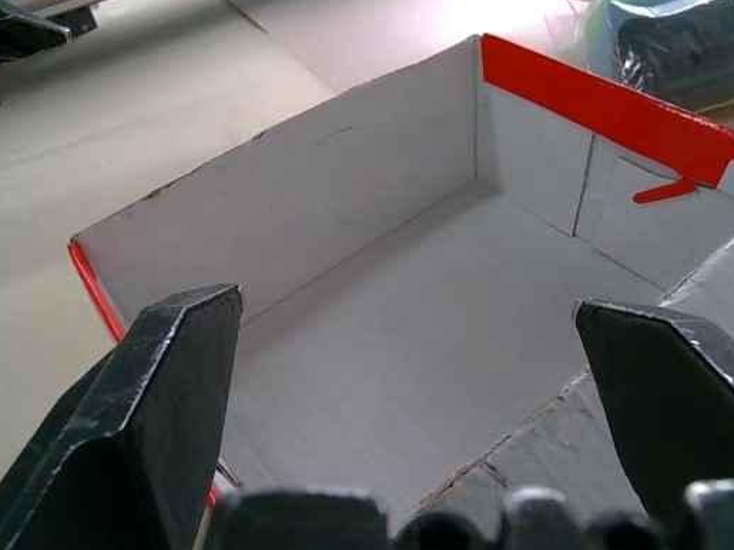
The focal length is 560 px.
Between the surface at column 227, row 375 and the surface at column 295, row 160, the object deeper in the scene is the surface at column 295, row 160.
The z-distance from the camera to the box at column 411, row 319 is 26 centimetres.
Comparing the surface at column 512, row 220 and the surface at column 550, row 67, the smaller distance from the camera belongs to the surface at column 550, row 67.
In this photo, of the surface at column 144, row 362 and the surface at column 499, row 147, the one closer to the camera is the surface at column 144, row 362.
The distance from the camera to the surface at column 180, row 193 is 22 centimetres.
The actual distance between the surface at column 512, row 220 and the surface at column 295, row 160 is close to 12 centimetres.
